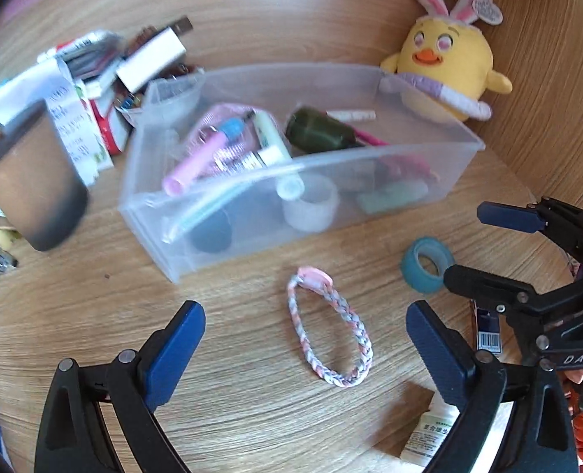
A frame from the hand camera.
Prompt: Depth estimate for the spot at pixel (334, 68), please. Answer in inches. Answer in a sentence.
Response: From the lens, the spot at pixel (334, 68) is about 8.7 in away.

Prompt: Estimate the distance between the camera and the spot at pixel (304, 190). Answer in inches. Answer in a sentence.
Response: Measured from the camera, the spot at pixel (304, 190) is 5.2 in away.

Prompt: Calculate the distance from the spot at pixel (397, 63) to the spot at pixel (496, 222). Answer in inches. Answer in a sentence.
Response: The real-world distance between the spot at pixel (397, 63) and the spot at pixel (496, 222) is approximately 11.8 in.

